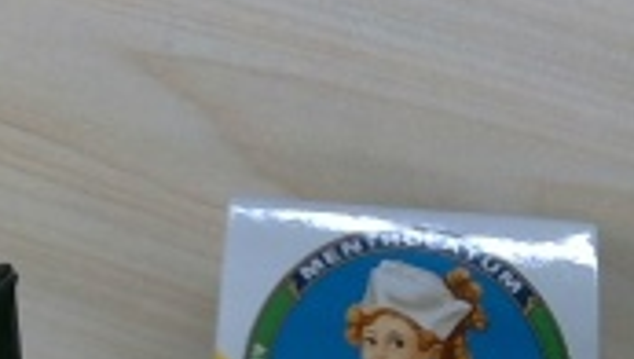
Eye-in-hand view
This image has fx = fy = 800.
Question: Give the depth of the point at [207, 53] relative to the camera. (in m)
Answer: 0.169

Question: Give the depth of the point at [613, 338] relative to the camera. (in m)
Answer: 0.158

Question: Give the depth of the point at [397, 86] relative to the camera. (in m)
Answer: 0.169

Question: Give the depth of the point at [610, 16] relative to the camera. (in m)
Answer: 0.173

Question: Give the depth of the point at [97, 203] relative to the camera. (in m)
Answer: 0.162

